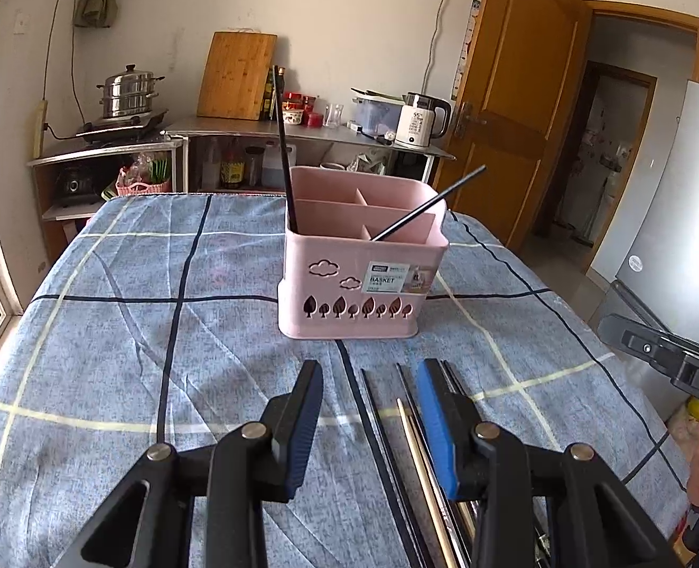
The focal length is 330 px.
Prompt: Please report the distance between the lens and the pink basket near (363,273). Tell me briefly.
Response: The pink basket near (363,273) lies at roughly 0.9 ft from the camera.

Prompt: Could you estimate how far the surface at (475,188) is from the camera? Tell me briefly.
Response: The depth of the surface at (475,188) is 5.0 ft.

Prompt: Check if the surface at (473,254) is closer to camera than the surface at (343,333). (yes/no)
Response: no

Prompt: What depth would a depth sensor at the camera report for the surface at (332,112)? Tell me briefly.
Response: The camera is separated from the surface at (332,112) by 4.6 ft.

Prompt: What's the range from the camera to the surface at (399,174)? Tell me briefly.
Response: The surface at (399,174) sits 5.3 ft from the camera.

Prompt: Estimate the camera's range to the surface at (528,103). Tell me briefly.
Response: From the lens, the surface at (528,103) is about 4.2 ft away.

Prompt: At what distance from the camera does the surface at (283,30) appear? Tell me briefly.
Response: The distance between the lens and the surface at (283,30) is 3.8 ft.

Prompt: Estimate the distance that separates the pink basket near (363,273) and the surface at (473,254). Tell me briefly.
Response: As the crow flies, the pink basket near (363,273) to the surface at (473,254) is 1.0 ft.

